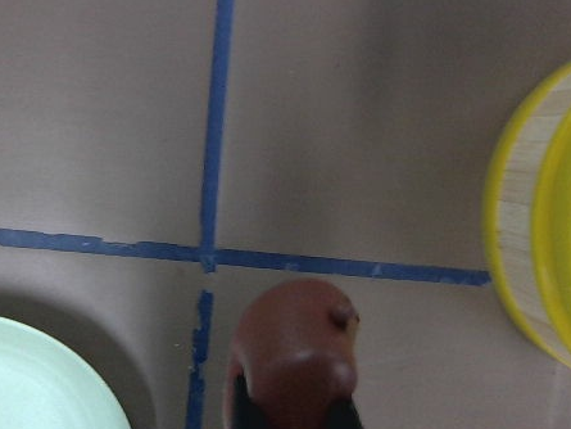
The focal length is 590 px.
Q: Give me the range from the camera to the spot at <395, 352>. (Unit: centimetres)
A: Around 38.9 centimetres
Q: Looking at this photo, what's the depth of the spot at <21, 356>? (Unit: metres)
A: Around 0.346 metres
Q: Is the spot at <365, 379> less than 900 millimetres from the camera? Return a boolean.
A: True
